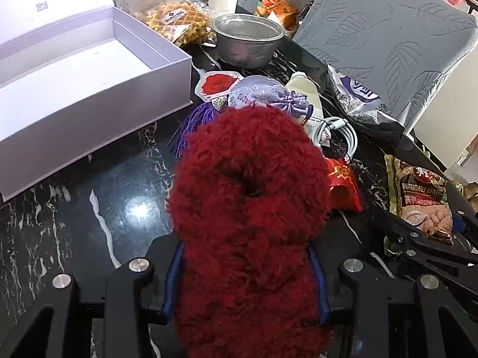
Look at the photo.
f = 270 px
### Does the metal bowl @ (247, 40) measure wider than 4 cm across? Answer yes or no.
yes

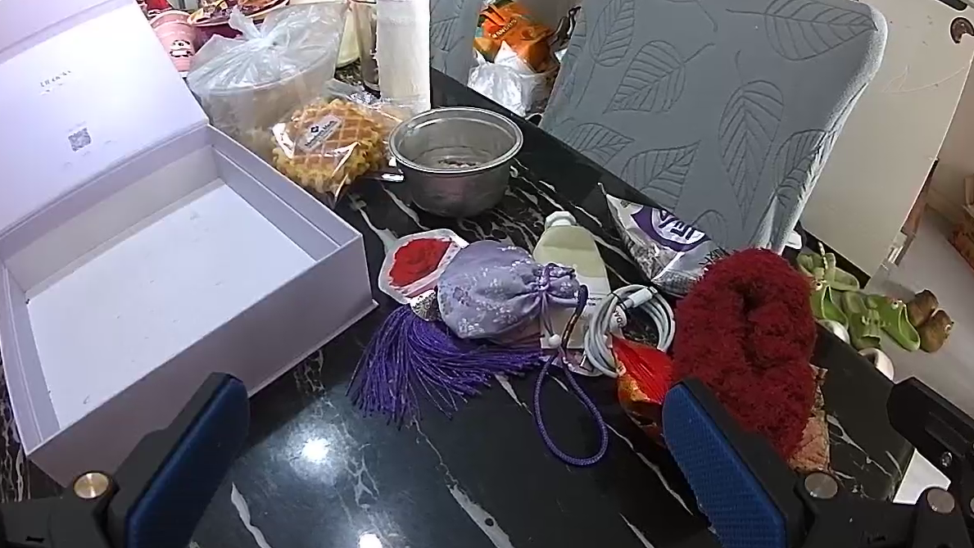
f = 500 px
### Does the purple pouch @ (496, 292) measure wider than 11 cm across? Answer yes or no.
no

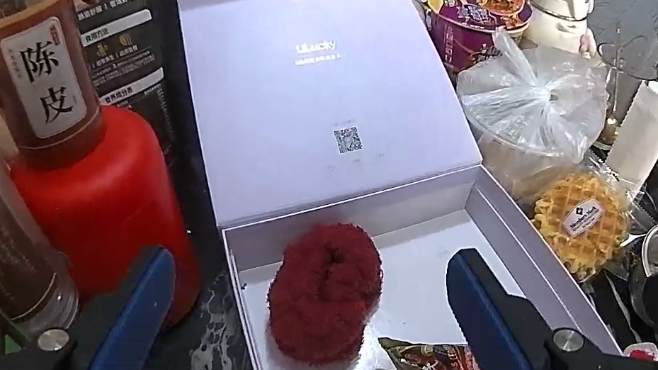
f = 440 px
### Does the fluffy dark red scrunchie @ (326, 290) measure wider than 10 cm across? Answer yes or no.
no

